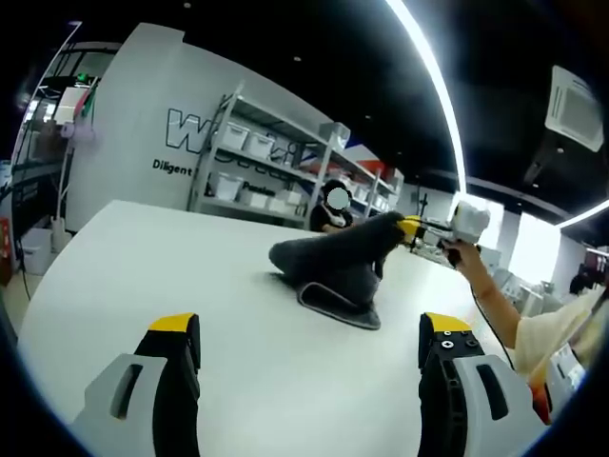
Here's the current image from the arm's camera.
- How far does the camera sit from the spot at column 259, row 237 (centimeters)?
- Looks like 76.9 centimeters.
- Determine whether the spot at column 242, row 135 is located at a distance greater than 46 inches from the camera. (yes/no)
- Yes.
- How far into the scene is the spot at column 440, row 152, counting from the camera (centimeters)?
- 368.6 centimeters.
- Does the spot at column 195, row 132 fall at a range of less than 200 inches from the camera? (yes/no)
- Yes.
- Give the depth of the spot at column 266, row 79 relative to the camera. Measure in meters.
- 2.406 meters or so.
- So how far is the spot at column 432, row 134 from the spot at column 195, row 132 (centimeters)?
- I'd say 402.6 centimeters.
